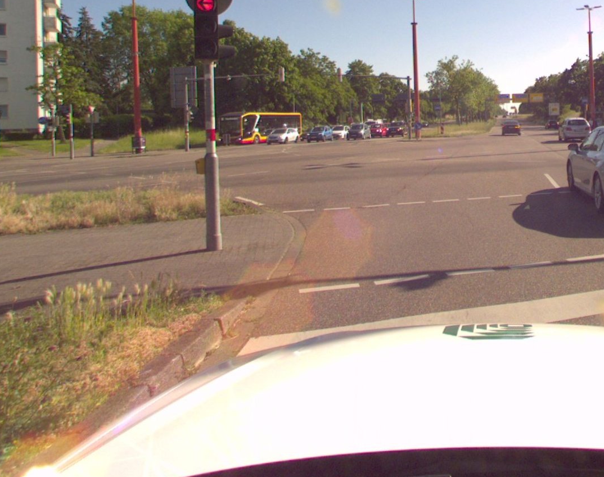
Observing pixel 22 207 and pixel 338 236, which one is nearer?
pixel 338 236

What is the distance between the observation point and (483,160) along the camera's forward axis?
19.2 meters

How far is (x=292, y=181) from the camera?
15575 mm

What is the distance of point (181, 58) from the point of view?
82.4 metres

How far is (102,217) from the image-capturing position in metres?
10.9

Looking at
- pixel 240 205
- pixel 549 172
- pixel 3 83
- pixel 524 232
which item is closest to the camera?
pixel 524 232

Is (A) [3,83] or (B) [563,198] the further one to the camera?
(A) [3,83]

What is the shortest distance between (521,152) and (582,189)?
14584mm

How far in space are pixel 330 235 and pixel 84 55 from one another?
9072 cm

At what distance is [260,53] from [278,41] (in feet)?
11.8

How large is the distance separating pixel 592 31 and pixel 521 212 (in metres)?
47.7

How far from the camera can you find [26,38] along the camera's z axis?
65.6 meters

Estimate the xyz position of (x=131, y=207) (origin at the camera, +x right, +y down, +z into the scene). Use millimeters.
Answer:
(-2708, -619, 10859)

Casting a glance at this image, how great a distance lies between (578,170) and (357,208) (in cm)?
434

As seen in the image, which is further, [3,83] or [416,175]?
[3,83]

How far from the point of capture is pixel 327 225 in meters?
8.93

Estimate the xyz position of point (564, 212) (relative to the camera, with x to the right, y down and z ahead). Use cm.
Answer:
(422, -28, 832)

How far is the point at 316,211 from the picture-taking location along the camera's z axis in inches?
406

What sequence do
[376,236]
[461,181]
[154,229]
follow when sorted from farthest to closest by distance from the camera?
1. [461,181]
2. [154,229]
3. [376,236]

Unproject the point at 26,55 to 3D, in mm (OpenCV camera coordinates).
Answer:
(-27245, -19222, 65911)

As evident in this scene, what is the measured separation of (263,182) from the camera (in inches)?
611

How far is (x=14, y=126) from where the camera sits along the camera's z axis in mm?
67013

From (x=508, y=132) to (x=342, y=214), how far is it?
4216 cm
